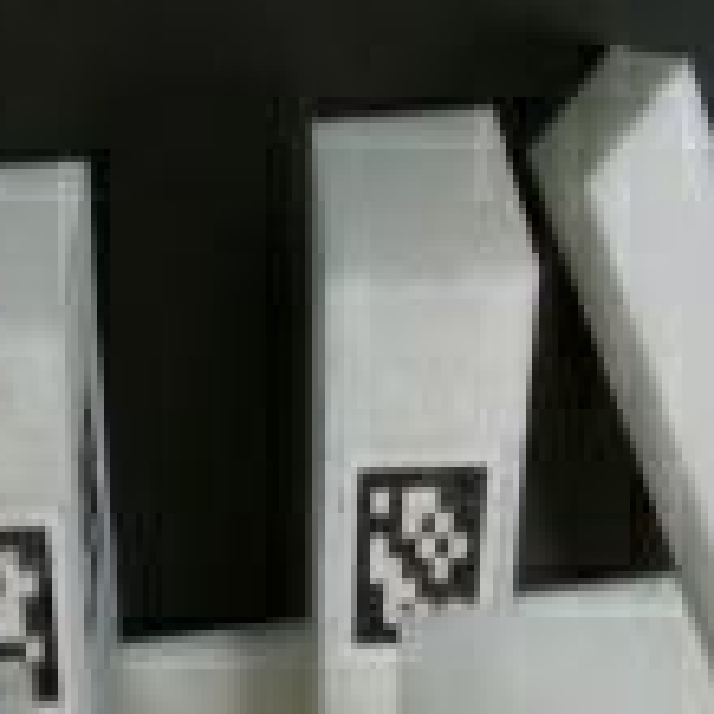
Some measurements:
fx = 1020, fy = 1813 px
depth of pixel (444,204)
(Unit: cm)
=> 16.1 centimetres
which of pixel (282,619) and pixel (464,535) does the camera see from farther away
=> pixel (282,619)
Along the viewing direction, how far away is pixel (243,451), in cm?
=> 20.8 centimetres
